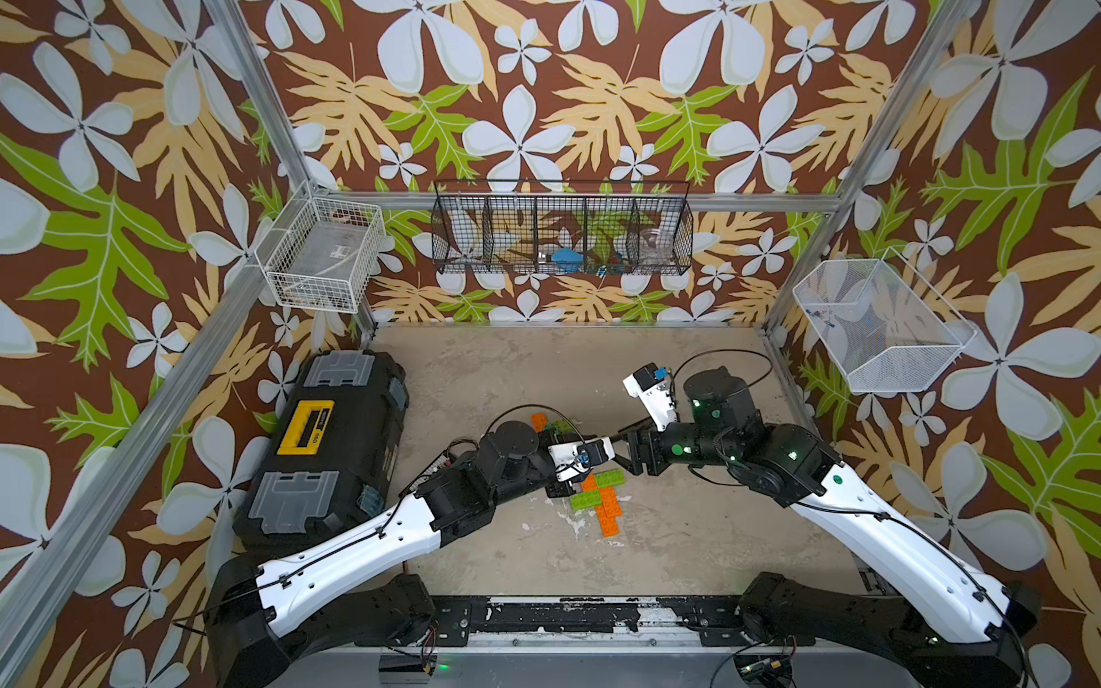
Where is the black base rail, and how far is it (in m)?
(718, 620), 0.757 m
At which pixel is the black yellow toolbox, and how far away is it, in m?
(326, 473), 0.744 m
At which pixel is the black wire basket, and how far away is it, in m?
(621, 227), 0.988 m
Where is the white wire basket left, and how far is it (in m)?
(318, 254), 0.868 m
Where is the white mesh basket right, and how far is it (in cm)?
(867, 315), 89.5 cm
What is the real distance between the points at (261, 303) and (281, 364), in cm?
13.6
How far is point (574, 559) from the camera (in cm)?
83.2
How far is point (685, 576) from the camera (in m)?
0.813
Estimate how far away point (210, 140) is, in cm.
68.3
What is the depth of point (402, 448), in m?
0.980
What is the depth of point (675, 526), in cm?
87.6
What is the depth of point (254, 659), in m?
0.392
